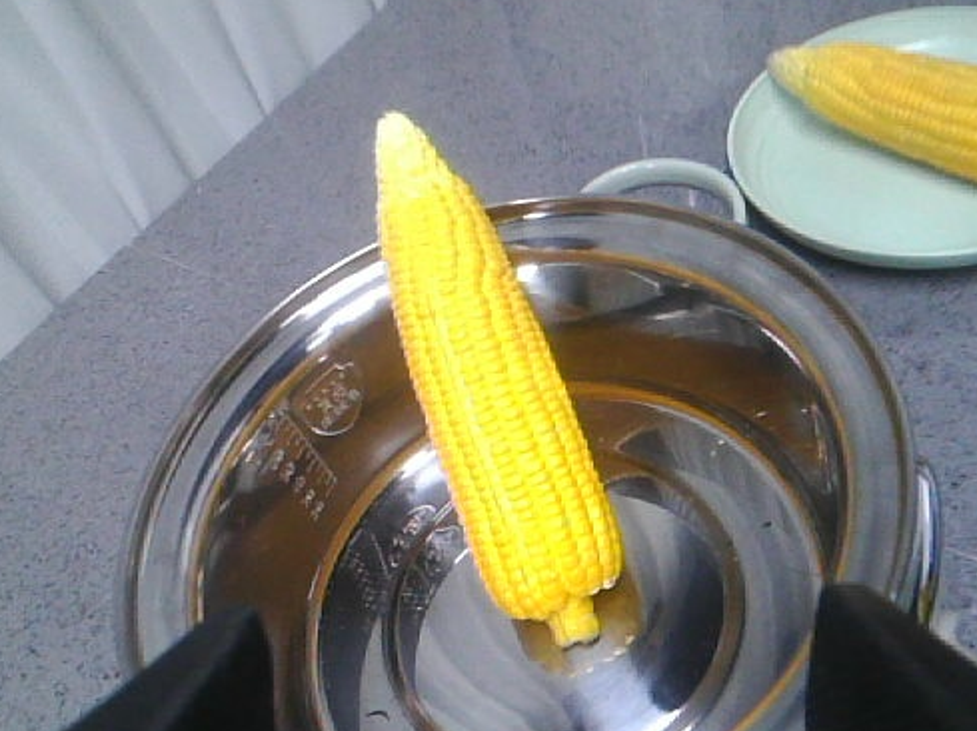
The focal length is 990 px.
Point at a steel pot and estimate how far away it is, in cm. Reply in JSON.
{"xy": [886, 434], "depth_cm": 27.2}
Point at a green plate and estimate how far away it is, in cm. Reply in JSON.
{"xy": [884, 204], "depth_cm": 50.2}
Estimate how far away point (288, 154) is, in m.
0.670
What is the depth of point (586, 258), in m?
0.363
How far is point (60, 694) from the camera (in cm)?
43.6
